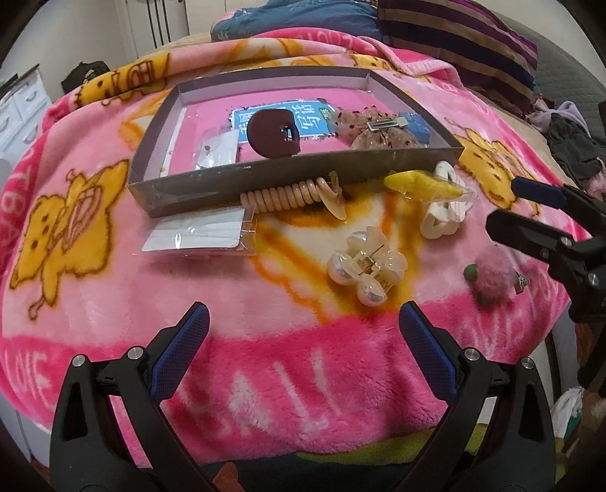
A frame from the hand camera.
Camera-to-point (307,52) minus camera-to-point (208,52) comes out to 7.5 centimeters.
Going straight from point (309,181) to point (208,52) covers 39.3 centimeters.
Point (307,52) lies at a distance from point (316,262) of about 47.8 centimeters.
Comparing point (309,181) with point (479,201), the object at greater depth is point (479,201).
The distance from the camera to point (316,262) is 15.3 centimeters.
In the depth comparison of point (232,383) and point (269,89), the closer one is point (232,383).
